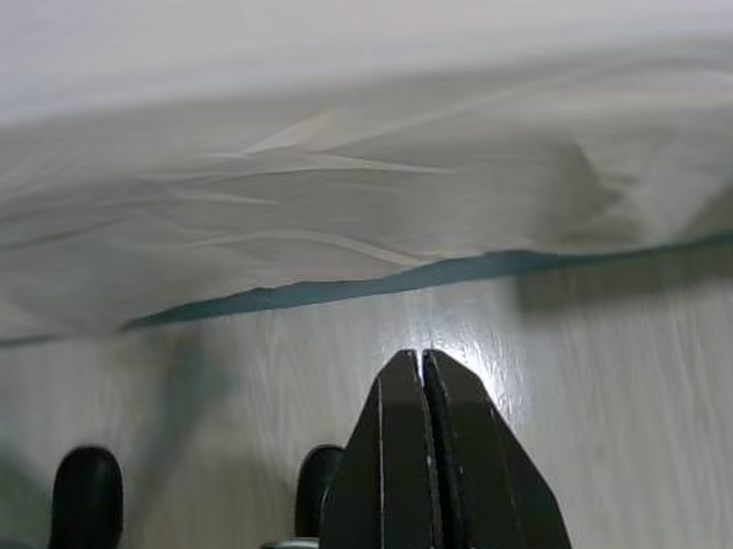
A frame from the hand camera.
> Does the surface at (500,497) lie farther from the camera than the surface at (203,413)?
nope
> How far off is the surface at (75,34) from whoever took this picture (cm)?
Roughly 24.7 cm.
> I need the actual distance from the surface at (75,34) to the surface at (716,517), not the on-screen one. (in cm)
Straight line: 73.6 cm.
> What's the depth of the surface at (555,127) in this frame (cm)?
Close to 28.0 cm.
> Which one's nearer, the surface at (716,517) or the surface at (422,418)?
Closer: the surface at (422,418)
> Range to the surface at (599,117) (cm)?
The surface at (599,117) sits about 27.6 cm away.
